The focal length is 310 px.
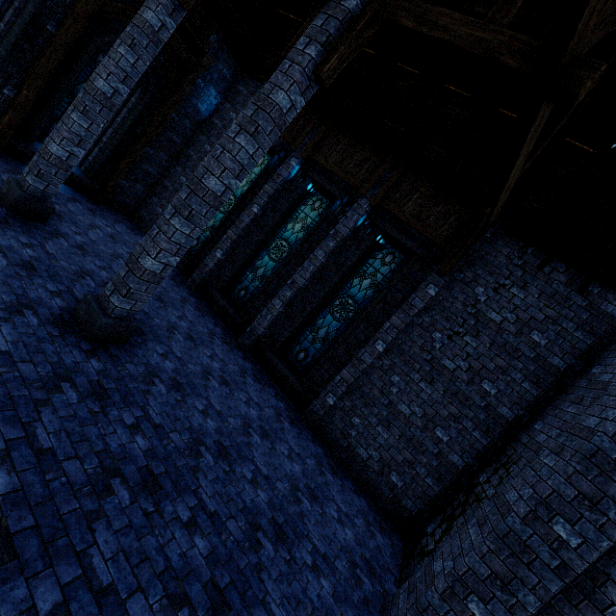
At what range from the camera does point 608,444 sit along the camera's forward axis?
12.4 ft

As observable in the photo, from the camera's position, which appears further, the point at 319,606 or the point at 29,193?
the point at 29,193

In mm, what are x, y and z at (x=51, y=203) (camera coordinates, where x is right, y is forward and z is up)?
(-5807, 6973, 2364)

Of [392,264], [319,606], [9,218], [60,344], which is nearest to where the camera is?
[319,606]

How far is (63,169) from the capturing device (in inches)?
263

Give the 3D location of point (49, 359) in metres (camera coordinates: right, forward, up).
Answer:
(-3.54, 4.22, -0.71)

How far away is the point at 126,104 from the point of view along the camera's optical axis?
396 inches

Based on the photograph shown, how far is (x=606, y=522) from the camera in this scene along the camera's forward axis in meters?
3.66

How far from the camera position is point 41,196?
22.1ft

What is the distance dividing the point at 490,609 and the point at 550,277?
641cm

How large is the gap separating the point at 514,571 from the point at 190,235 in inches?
257

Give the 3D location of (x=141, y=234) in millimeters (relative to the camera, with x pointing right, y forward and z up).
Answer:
(-6303, 11625, 2779)

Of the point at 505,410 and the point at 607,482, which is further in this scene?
the point at 505,410

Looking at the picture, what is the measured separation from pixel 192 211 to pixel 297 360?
566 cm

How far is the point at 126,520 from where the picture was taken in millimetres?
3277

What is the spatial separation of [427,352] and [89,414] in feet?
22.7

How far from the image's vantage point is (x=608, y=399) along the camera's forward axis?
4.27m

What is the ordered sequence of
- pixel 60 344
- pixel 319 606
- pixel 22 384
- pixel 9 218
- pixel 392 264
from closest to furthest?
pixel 22 384 → pixel 319 606 → pixel 60 344 → pixel 9 218 → pixel 392 264

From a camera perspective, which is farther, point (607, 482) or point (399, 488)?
point (399, 488)

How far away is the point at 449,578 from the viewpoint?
409cm

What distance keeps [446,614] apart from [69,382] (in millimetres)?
5859

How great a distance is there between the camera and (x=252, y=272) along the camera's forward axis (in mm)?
10430

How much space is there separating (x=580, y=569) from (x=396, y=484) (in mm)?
4090
